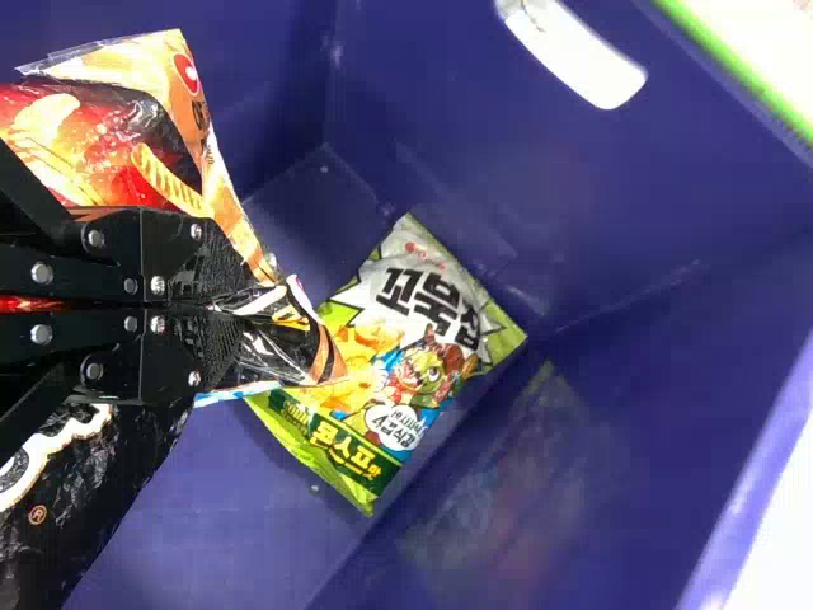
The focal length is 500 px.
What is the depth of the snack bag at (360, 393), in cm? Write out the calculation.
Real size: about 19.6 cm
Edges: (302, 460), (467, 272)
Size in the image = sqrt((467 - 302)^2 + (460 - 272)^2) = 250 px
Distance from the camera = focal length * real size / size in the image = 500 * 19.6 / 250 = 39.2 cm
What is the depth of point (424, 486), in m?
0.355
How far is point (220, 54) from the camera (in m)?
0.285
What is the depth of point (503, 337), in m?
0.419
